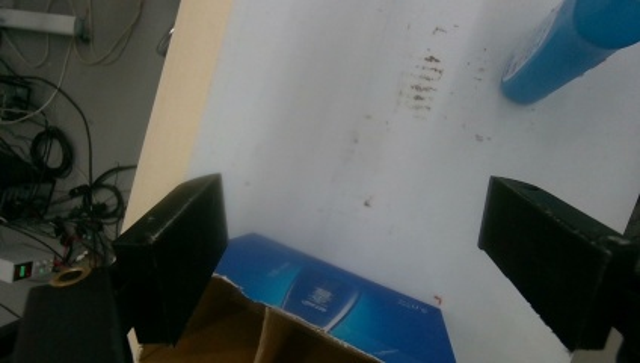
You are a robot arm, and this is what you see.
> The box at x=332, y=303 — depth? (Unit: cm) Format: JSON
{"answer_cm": 29.2}
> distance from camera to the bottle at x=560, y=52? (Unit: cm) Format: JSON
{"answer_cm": 23.2}
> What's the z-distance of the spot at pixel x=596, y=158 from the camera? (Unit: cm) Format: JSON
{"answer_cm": 33.4}
